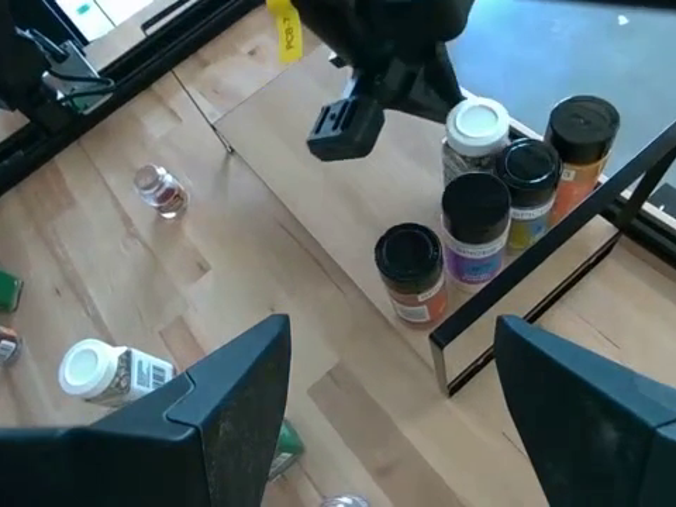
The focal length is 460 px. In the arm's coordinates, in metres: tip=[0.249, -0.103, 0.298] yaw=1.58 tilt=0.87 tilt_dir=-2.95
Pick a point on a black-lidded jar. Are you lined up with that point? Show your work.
Black-lidded jar: at (407, 247)
Where the gripper would land if lowered straight down: (447, 451)
Offset right in the image ≈ -0.010 m
Offset up in the image ≈ 0.112 m
Image right, in the arm's axes = (cos(yaw), sin(yaw)) = (cos(1.58), sin(1.58)) = (-0.009, 1.000)
Image up, in the arm's axes = (-sin(yaw), cos(yaw)) = (-1.000, -0.009)
Move = offset right · image right + offset up · image up = -0.010 · (-0.009, 1.000) + 0.112 · (-1.000, -0.009) = (-0.112, -0.011) m
Goal = tip + move = (0.249, -0.103) + (-0.112, -0.011) = (0.137, -0.114) m
Length of the move = √((-0.112)² + (-0.011)²) = 0.113 m
Lined up (within 0.02 m)? 0.113 ≥ 0.02, so no
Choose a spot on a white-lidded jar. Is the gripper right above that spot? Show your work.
White-lidded jar: at (110, 375)
Where the gripper would land if lowered straight down: (447, 451)
Offset right in the image ≈ -0.260 m
Offset up in the image ≈ 0.053 m
Image right, in the arm's axes = (cos(yaw), sin(yaw)) = (cos(1.58), sin(1.58)) = (-0.009, 1.000)
Image up, in the arm's axes = (-sin(yaw), cos(yaw)) = (-1.000, -0.009)
Move = offset right · image right + offset up · image up = -0.260 · (-0.009, 1.000) + 0.053 · (-1.000, -0.009) = (-0.051, -0.260) m
Goal = tip + move = (0.249, -0.103) + (-0.051, -0.260) = (0.198, -0.363) m
Length of the move = √((-0.051)² + (-0.260)²) = 0.265 m
Lined up (within 0.02 m)? 0.265 ≥ 0.02, so no
